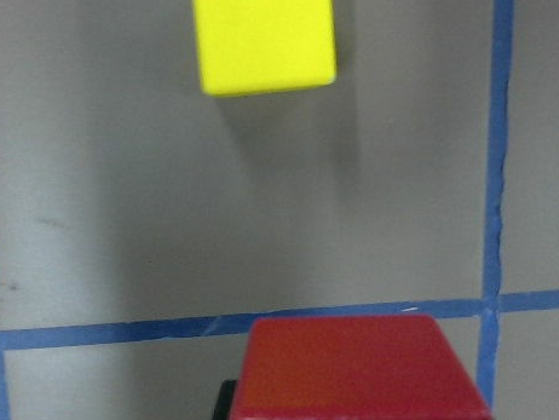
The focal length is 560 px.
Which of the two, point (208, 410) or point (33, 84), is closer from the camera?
point (33, 84)

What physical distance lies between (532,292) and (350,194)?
0.341 feet

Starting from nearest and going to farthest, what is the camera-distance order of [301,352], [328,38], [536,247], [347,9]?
[301,352], [328,38], [347,9], [536,247]

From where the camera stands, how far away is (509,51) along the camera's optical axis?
0.25 meters

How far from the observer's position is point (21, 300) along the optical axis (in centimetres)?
26.2

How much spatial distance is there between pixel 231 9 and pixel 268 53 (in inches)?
0.77

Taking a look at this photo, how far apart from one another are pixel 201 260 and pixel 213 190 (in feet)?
0.11

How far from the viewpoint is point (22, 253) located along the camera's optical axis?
0.847ft

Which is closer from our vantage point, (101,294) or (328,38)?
(328,38)

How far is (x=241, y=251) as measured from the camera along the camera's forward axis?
262 millimetres

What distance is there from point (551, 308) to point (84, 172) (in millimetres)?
232

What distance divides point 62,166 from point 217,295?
0.297 ft

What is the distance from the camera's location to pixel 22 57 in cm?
24.4

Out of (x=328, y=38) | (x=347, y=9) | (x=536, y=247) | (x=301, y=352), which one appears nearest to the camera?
(x=301, y=352)

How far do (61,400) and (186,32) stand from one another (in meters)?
0.18

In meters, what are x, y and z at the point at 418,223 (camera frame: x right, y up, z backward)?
(0.065, -0.006, -0.263)

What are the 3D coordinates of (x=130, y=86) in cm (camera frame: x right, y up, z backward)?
(-6.5, 5.4, -24.7)

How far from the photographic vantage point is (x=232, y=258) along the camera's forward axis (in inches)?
10.34

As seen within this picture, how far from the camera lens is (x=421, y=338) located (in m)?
0.13

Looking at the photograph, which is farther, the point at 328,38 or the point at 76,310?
the point at 76,310

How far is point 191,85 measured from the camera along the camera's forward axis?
0.25 meters

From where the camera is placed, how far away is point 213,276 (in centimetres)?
26.4

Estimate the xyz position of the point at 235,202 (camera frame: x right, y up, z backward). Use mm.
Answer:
(-20, 3, -258)
